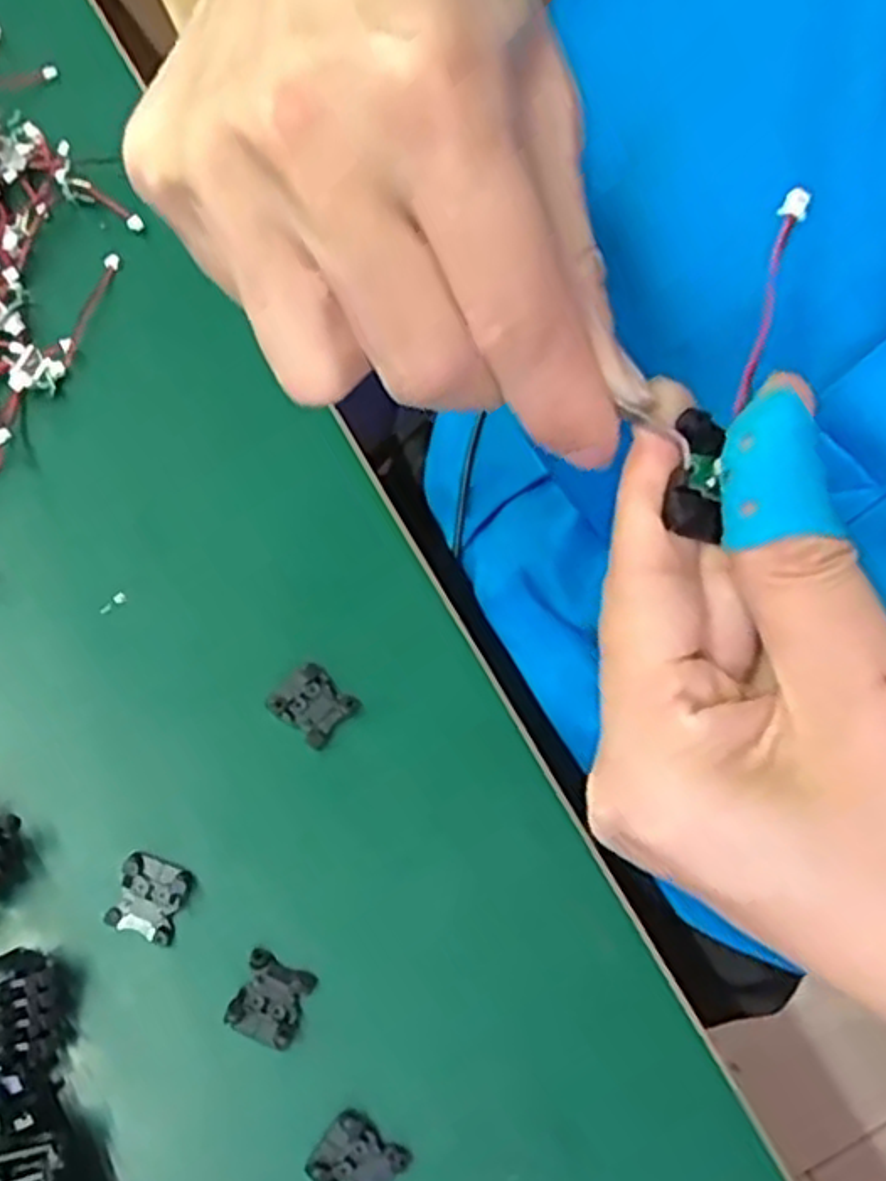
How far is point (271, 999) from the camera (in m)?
0.28
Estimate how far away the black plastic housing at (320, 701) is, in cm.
31.2
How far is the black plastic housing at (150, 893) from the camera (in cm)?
29.3
